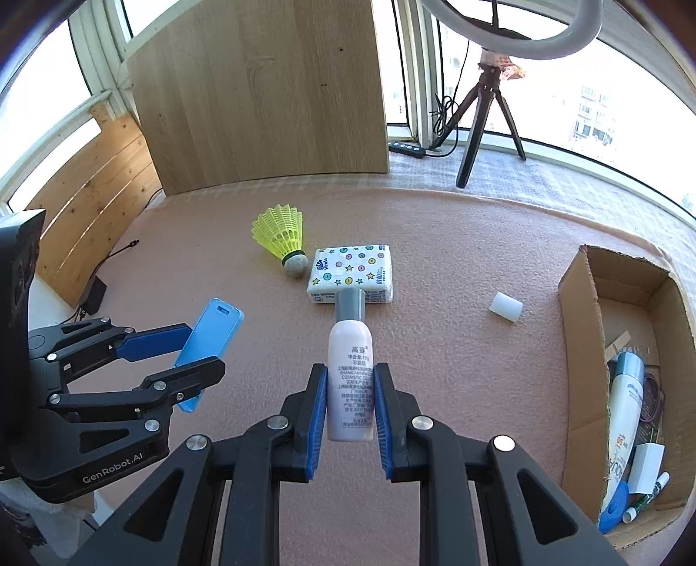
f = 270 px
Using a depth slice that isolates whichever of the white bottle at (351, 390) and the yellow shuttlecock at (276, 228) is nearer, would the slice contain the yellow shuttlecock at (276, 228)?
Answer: no
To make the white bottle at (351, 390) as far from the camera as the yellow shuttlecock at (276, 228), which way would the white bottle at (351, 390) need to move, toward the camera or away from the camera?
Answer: away from the camera
